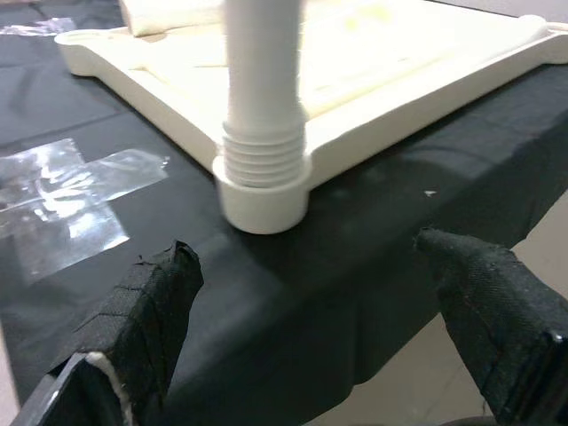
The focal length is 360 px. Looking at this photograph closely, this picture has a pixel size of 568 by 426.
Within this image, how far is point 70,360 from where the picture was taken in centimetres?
5.8

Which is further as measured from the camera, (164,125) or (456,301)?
(164,125)

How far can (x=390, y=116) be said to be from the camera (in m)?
0.225

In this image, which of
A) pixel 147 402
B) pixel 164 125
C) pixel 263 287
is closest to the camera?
pixel 147 402

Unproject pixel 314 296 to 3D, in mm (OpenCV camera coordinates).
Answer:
(12, 39, 169)

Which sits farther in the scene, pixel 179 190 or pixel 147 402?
pixel 179 190

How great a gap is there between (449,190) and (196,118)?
0.162 meters

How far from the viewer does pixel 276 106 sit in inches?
5.87

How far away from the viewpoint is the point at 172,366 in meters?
0.083

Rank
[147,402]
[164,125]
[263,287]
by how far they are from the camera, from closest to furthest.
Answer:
[147,402], [263,287], [164,125]

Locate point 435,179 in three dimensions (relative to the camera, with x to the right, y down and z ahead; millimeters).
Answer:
(92, -21, 227)

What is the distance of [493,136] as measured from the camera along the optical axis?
10.54 inches

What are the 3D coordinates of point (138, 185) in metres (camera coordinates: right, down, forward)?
(-0.090, -0.017, 0.217)

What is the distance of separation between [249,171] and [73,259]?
0.096 m

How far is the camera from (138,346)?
67 mm

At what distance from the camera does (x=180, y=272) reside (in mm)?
91

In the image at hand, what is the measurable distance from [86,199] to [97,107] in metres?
0.121

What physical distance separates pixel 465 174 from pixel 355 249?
0.336 feet

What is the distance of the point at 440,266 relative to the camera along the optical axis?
9.1 centimetres

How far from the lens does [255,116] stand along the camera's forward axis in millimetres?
151

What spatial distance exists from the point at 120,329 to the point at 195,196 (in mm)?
153

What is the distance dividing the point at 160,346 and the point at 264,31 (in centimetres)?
10.8

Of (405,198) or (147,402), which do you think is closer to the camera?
(147,402)
